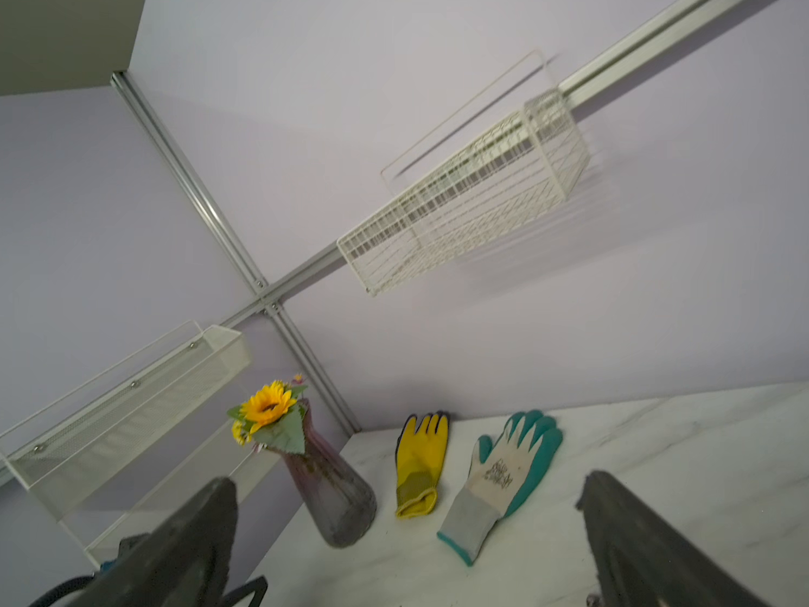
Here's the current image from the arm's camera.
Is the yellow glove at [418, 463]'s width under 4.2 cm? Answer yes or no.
No.
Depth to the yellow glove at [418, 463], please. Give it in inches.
Close to 24.5 in.
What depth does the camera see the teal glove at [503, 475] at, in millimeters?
510 mm from the camera.
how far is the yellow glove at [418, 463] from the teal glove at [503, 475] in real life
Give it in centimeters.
Just about 16.5 cm.
